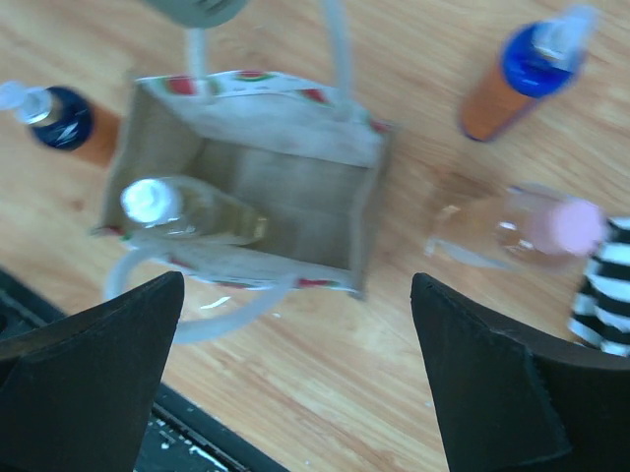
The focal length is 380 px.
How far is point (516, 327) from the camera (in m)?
0.090
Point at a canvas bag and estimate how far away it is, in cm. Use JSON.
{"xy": [283, 142], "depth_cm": 40.0}
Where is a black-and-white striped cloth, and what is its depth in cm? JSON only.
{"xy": [600, 320], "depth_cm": 36.5}
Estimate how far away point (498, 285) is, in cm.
40.7
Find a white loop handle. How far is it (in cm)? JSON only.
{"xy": [200, 329], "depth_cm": 43.5}
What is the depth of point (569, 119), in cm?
40.8
